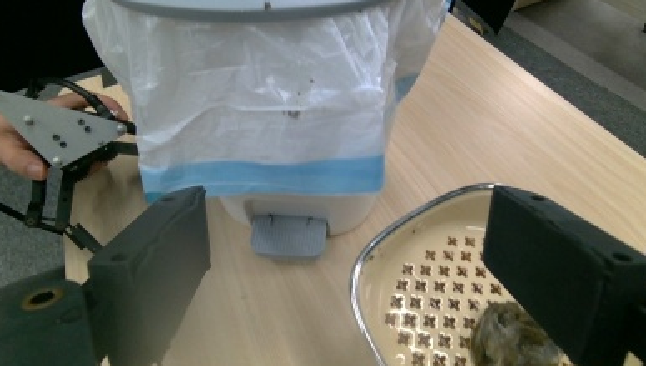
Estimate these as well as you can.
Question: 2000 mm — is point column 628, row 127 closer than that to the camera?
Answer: yes

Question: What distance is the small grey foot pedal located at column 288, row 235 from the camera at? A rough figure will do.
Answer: 328 mm

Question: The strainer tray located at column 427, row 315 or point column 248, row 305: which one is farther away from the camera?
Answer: point column 248, row 305

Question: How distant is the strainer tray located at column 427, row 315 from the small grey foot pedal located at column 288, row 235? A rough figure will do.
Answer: 150 mm

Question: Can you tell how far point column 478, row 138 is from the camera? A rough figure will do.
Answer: 432 mm

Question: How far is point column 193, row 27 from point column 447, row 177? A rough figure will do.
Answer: 317 mm

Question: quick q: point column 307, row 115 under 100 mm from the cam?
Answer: no

